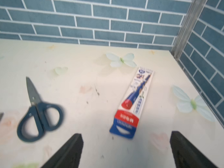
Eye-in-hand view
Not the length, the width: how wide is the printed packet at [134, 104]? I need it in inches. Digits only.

1.9

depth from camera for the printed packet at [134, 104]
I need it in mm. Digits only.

227

